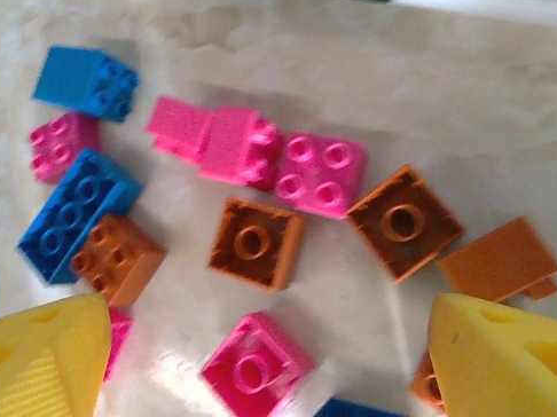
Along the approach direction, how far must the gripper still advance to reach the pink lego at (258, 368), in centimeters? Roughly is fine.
The pink lego at (258, 368): 5 cm.
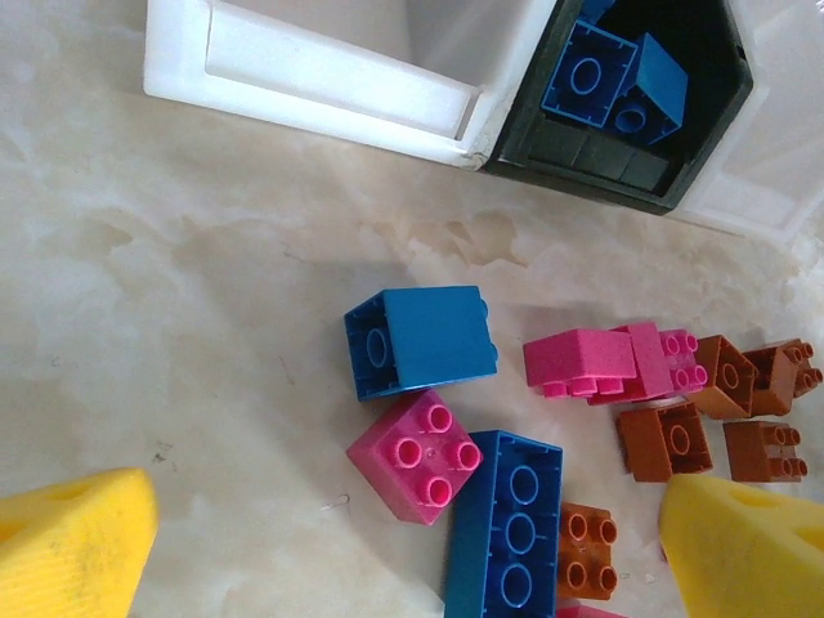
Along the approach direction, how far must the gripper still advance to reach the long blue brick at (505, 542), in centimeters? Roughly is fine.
The long blue brick at (505, 542): 5 cm.
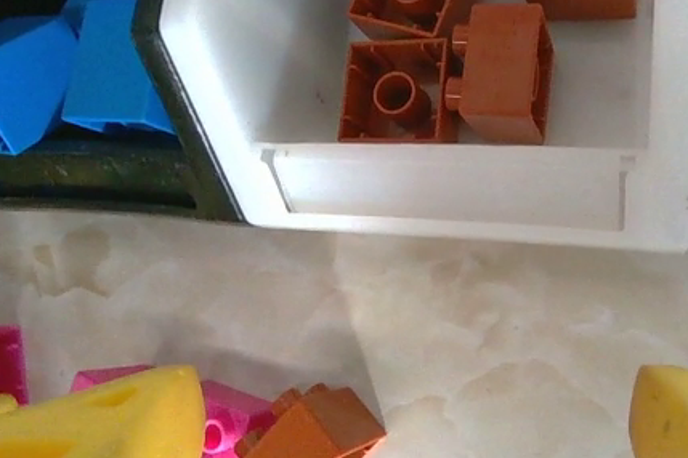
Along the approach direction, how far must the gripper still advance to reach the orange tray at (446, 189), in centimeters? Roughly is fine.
The orange tray at (446, 189): 7 cm.
